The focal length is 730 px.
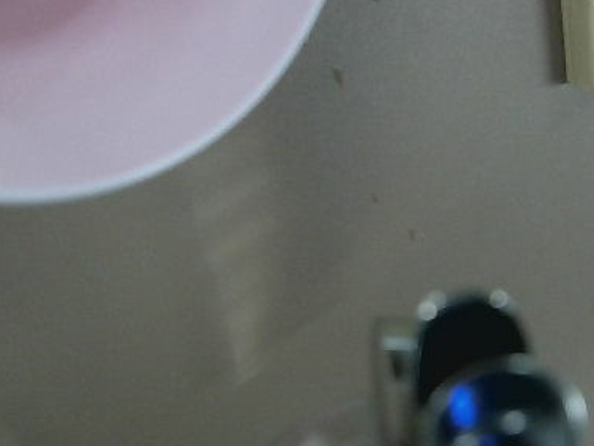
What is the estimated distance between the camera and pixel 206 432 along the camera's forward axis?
0.956 ft

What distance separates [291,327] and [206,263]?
53 millimetres

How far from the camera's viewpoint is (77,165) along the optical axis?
3.72 inches

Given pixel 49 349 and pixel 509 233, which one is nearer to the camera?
pixel 49 349

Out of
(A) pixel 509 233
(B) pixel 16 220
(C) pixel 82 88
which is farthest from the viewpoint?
(A) pixel 509 233

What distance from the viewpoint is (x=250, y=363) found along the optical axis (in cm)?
28.8

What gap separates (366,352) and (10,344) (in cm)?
15.3

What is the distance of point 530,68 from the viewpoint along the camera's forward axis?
302 millimetres

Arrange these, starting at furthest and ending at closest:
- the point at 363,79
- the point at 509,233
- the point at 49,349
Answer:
the point at 509,233
the point at 363,79
the point at 49,349

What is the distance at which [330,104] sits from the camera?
0.26 meters

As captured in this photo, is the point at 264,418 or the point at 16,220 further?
the point at 264,418

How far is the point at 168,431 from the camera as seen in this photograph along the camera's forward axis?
0.920 ft

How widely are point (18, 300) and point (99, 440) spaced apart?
0.07m

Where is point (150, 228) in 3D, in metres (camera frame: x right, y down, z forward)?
(-0.048, 0.002, 0.240)

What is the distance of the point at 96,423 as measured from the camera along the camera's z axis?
0.26m

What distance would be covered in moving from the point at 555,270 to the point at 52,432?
254 mm

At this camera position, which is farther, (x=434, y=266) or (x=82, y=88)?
(x=434, y=266)

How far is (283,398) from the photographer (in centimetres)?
30.6

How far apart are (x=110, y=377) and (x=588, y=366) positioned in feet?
1.00

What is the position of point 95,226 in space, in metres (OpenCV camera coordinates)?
(-0.063, 0.001, 0.230)

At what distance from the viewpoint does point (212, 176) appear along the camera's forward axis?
245 mm

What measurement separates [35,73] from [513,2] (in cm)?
21.6

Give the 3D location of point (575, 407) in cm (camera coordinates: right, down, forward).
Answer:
(17.4, 11.5, 44.4)
